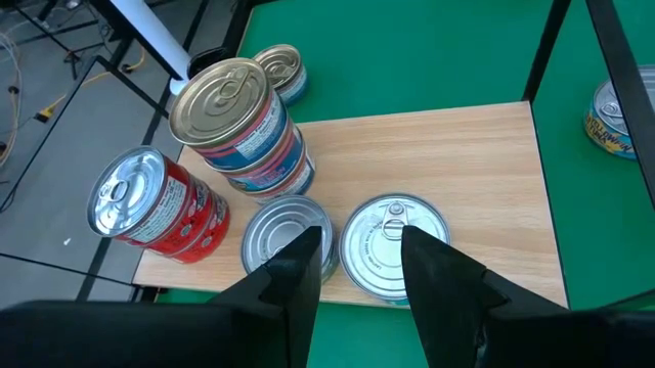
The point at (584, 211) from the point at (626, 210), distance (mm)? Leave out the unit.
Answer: 31
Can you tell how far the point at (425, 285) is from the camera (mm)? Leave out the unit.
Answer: 85
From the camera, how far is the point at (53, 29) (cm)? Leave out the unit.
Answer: 314.4
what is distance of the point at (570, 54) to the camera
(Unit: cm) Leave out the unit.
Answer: 37.4
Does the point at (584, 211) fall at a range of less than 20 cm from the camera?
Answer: nope
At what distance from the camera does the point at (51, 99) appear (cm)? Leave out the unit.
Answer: 252.3
